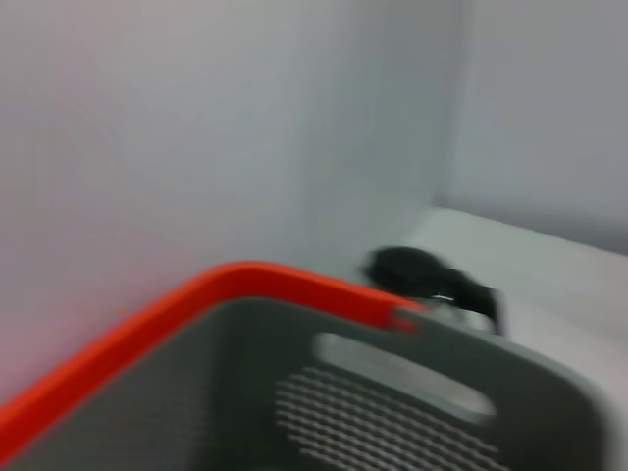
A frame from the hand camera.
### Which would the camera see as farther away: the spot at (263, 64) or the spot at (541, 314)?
The spot at (541, 314)

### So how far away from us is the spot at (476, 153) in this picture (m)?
About 0.855 meters

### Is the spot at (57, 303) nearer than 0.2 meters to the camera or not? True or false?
False

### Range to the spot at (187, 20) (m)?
About 0.332 meters

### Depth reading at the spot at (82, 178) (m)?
About 0.302 meters

